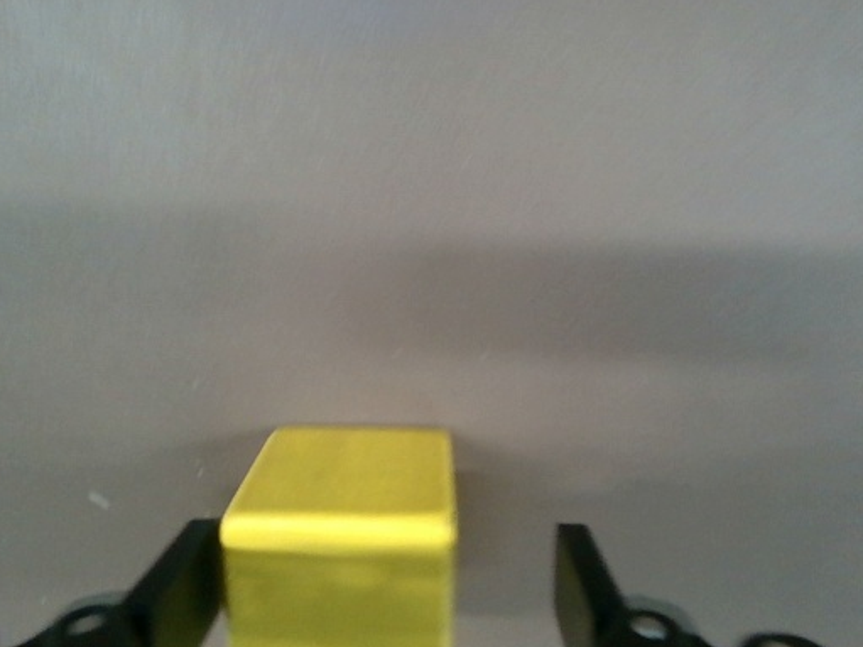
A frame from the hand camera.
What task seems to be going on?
The gripper seems to be picking up or releasing a block.

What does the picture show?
A yellow block sits between two black gripper fingers on a plain grey surface.

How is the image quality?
The image is somewhat soft and grainy, with dim, uneven lighting.

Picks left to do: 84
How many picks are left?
84 picks

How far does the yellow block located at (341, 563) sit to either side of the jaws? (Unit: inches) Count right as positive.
-0.4

